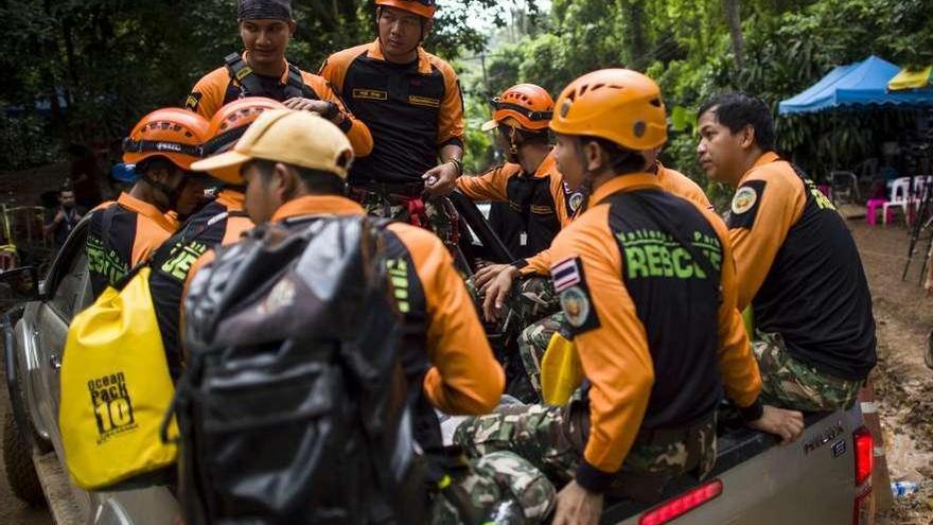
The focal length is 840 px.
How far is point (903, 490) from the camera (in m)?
5.008
